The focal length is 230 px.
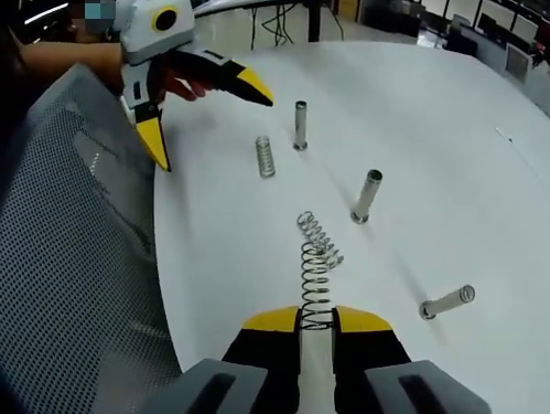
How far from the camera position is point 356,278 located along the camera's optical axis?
0.565 ft

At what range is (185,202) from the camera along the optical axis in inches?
9.16

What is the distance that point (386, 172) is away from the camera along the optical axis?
233 mm

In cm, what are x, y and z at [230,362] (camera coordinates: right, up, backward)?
(-1.6, -5.1, -6.4)

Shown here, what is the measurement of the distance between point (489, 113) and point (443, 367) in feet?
1.733

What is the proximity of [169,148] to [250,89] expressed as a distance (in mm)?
147

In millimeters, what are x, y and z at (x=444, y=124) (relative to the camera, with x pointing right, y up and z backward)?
(270, 137, -288)

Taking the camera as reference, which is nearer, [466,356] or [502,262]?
[466,356]

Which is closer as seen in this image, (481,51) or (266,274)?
(266,274)

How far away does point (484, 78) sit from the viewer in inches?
18.06

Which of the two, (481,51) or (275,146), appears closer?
(275,146)

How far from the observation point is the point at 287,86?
35.8cm

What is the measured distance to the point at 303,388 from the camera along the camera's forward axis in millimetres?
128

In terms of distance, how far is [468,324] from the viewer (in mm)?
130

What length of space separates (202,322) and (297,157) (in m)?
0.192

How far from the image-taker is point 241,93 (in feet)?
0.719

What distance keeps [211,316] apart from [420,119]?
376 millimetres

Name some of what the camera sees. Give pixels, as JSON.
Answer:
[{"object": "mesh chair", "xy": [68, 254]}]
